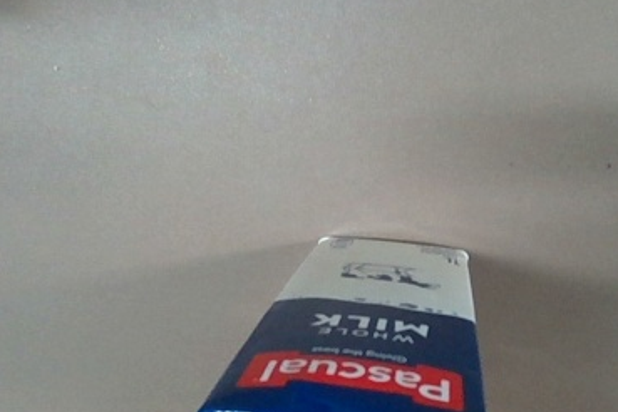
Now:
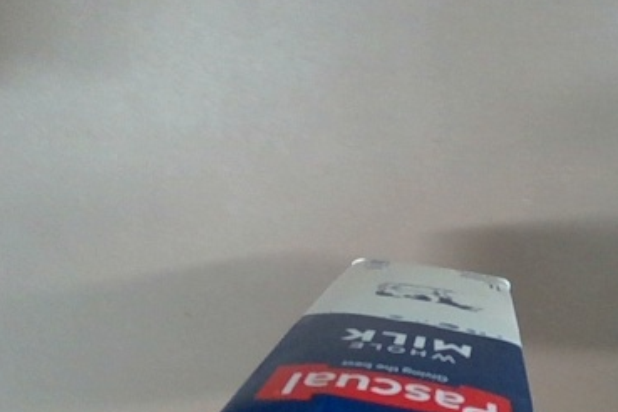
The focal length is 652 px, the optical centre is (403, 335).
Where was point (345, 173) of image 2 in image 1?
[489, 194]
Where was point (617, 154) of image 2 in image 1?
out of view
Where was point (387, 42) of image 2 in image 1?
[576, 32]
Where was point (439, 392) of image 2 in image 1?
moved
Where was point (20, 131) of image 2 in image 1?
[58, 88]
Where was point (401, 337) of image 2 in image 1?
moved
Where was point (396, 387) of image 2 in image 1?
moved
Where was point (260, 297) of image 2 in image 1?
hidden
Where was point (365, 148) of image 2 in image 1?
[522, 165]
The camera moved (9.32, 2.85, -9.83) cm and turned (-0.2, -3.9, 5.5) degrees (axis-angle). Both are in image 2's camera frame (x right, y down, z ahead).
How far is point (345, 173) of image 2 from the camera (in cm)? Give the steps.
In image 1: (489, 194)
Lens distortion: small
With the camera's turn undone = (489, 194) rotated by (0.2, 3.9, -5.5) degrees = (520, 180)
Shift in x = 520 - 345 = 175 px
Pixels from centre = 520 - 403 = 117 px
Depth = (focal length × move right - pixels from centre × move ahead) / shift = (652 × 9.32 - 117 × (-9.83)) / 175 = (6076.64 - (-1150.11)) / 175 = 7226.75 / 175 = 41.3 cm
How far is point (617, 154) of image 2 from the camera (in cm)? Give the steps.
In image 1: out of view, so can't triangulate
Depth ≈ 39.6 cm
